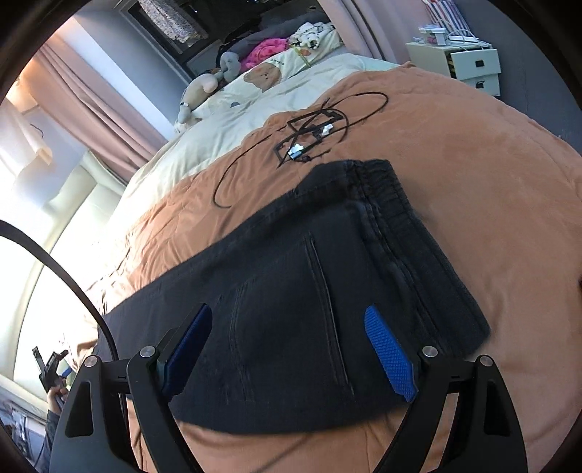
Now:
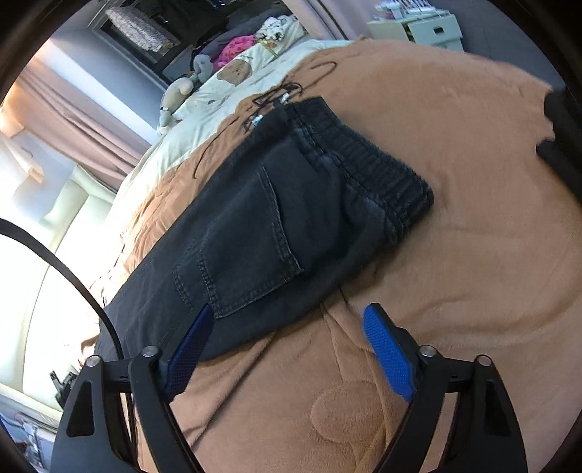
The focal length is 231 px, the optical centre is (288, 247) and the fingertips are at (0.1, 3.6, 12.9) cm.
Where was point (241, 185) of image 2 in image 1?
[279, 251]
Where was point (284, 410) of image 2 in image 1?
out of view
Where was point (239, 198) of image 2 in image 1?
[276, 268]
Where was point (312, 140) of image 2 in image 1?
[378, 227]
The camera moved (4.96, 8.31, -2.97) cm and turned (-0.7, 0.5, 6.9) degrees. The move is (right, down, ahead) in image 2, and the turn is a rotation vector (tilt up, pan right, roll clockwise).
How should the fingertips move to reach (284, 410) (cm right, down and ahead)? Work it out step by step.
Same point in image 1: out of view, so can't triangulate
Depth by eye: about 14.6 cm
Right of the camera: about -0.3 cm
Down from the camera: about 12.7 cm
Offset = (right, down, depth) - fingertips = (-0.3, 12.7, 14.6) - (0.1, 3.6, 12.9) = (-0.4, 9.1, 1.7) cm
Between the fingers? no
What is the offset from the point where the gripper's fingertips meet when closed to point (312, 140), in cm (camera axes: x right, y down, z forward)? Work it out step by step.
Same point in image 1: (378, 227)
Lens distortion: too large to triangulate
Depth by eye: about 22.3 cm
Right of the camera: about 2.5 cm
Down from the camera: about -11.2 cm
Offset = (right, down, depth) - fingertips = (2.5, -11.2, 22.3) - (0.1, 3.6, 12.9) = (2.4, -14.8, 9.4) cm
Between the fingers? no
